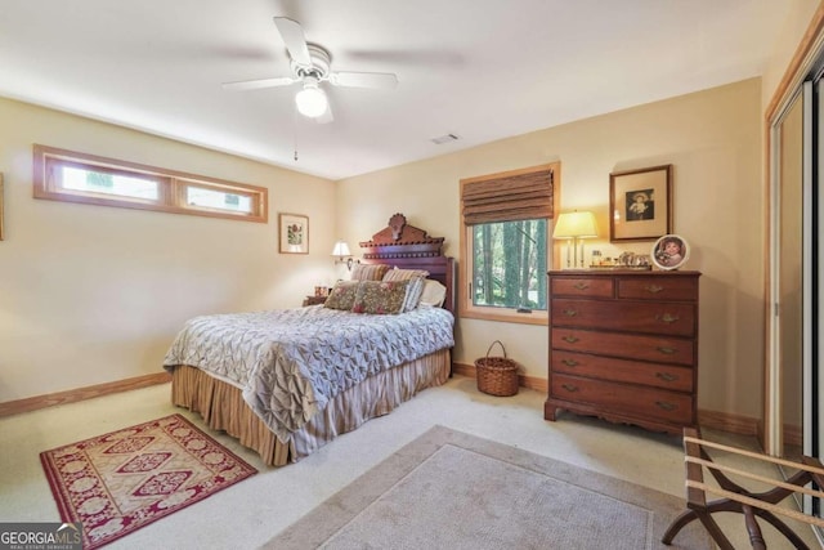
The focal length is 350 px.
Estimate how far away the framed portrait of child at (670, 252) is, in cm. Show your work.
Opposite edges: (651, 252), (689, 252)
Real size ≈ 28.2 cm
Size in pixels = 689 − 651 = 38 px
Distance from the camera = focal length × real size ÷ size in pixels = 350 × 28.2 ÷ 38 = 259.7 cm
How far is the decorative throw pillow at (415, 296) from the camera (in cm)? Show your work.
Opposite edges: (418, 276), (410, 311)
Real size ≈ 37.6 cm
Size in pixels = √((418 − 410)² + (311 − 276)²) = 36 px
Distance from the camera = focal length × real size ÷ size in pixels = 350 × 37.6 ÷ 36 = 365.6 cm
